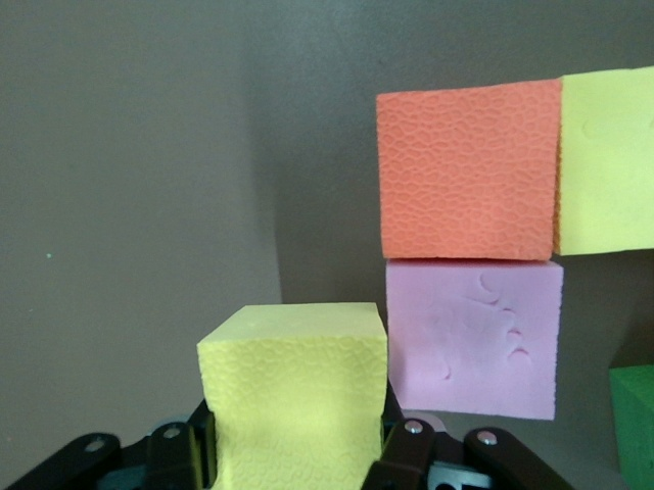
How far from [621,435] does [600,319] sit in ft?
0.20

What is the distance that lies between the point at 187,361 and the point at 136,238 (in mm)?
83

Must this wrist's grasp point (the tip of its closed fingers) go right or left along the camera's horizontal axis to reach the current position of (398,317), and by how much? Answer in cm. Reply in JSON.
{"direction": "right", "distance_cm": 3.8}

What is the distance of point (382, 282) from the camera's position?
0.21m

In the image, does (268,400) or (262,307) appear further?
(262,307)

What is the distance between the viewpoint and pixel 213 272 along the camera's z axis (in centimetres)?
23.2

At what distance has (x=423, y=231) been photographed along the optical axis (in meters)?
0.14

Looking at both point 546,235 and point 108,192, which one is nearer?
point 546,235

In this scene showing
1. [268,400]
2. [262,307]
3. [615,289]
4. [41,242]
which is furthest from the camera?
[41,242]

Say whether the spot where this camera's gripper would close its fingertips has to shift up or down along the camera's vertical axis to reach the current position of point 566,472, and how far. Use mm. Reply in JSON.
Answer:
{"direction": "down", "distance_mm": 64}

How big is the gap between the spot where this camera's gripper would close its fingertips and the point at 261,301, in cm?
7.7

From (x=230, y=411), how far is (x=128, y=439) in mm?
196

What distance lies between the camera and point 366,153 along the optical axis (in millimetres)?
202

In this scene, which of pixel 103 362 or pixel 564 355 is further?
pixel 103 362

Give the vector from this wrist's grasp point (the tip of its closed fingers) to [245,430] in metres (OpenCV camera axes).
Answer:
(-0.016, -0.001, -0.039)

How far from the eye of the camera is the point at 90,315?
10.06 inches

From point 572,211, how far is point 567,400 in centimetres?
12.5

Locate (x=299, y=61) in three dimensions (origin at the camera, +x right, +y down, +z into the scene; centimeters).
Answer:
(-1.5, -9.4, 20.0)

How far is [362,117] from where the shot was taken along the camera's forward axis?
0.654 ft

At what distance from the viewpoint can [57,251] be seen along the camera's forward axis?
25.1 cm

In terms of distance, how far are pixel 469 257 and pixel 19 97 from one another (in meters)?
0.27

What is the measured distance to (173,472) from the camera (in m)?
0.09

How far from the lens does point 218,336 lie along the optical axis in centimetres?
12.6

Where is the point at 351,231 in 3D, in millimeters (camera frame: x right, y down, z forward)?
(11, -8, 212)

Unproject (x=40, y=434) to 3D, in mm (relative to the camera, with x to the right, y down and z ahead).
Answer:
(-209, 136, 284)

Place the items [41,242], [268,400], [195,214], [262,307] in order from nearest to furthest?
[268,400]
[262,307]
[195,214]
[41,242]
